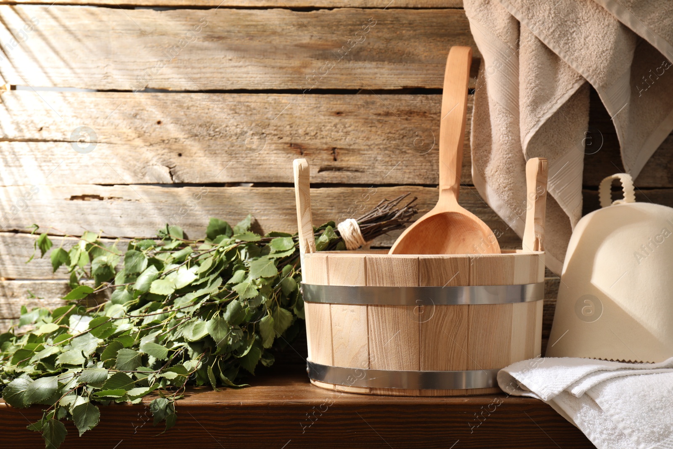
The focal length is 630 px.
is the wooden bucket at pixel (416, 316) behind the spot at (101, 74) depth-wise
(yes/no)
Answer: No.
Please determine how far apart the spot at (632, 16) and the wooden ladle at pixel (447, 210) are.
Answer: Approximately 307 mm.
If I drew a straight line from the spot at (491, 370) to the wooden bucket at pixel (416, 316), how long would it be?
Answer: Approximately 100 mm.
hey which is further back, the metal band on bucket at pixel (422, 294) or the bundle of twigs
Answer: The bundle of twigs.
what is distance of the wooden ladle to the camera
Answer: Approximately 787 mm.
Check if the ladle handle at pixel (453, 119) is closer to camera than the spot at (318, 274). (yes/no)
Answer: No.
